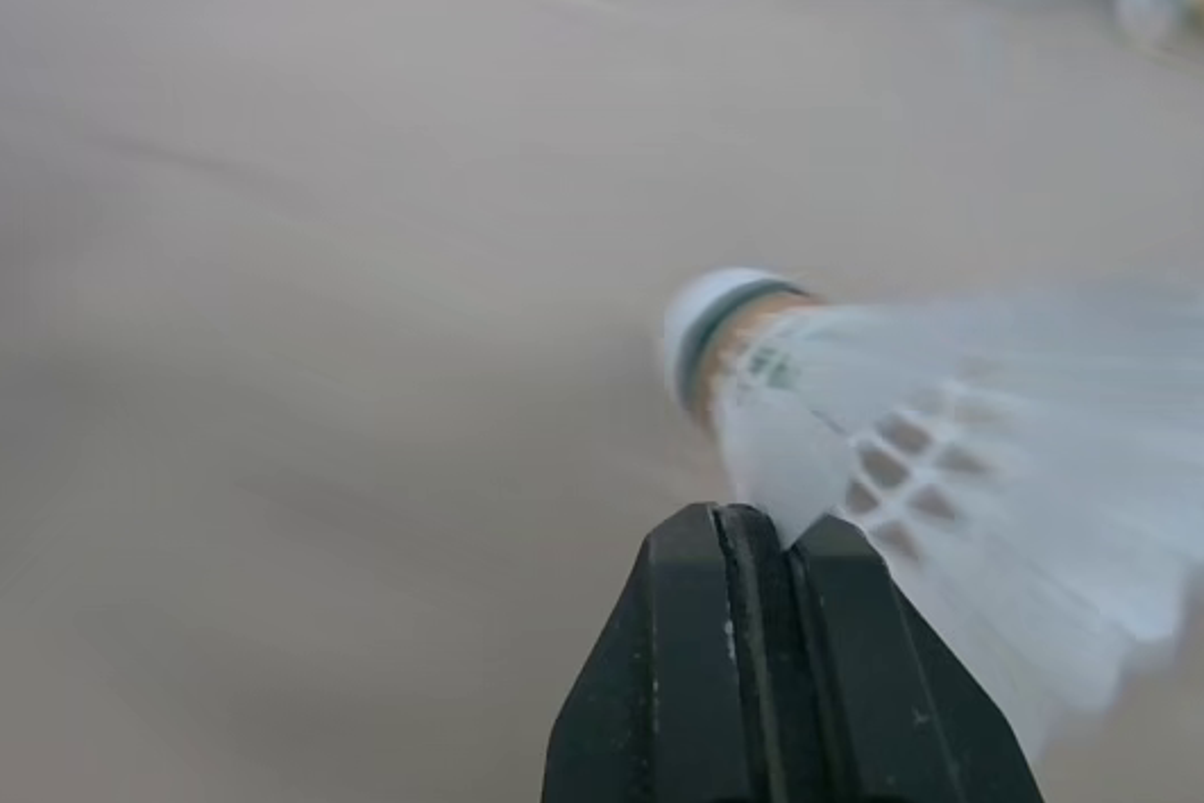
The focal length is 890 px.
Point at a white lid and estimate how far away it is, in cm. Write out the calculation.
Location: (701, 305)
Edge pixels: (663, 371), (760, 270)
Size in the image = sqrt((760 - 663)^2 + (371 - 270)^2) = 140 px
Real size: about 2.3 cm
Distance = focal length * real size / size in the image = 890 * 2.3 / 140 = 14.6 cm
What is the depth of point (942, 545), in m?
0.130
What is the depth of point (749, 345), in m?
0.133
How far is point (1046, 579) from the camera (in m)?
0.133
